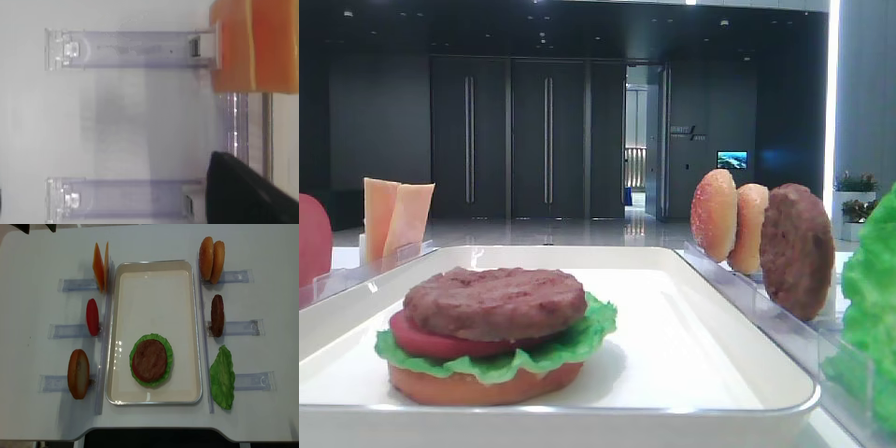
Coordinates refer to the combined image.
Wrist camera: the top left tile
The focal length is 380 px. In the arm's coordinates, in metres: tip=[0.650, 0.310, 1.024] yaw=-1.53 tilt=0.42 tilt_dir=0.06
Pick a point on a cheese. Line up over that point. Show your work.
Cheese: at (256, 33)
Going straight down, the gripper lands at: (102, 120)
Gap right in the picture ≈ 0.117 m
Gap up in the picture ≈ 0.069 m
Picture right, in the arm's axes = (cos(yaw), sin(yaw)) = (cos(-1.53), sin(-1.53)) = (0.041, -0.999)
Picture up, in the arm's axes = (-sin(yaw), cos(yaw)) = (0.999, 0.041)
Move = gap right × picture right + gap up × picture up = 0.117 × (0.041, -0.999) + 0.069 × (0.999, 0.041) = (0.074, -0.114) m
Goal = tip + move = (0.650, 0.310) + (0.074, -0.114) = (0.724, 0.196) m
Length of the move = √(0.074² + (-0.114)²) = 0.136 m
Lined up to begin with (within 0.02 m)? 0.136 ≥ 0.02, so no
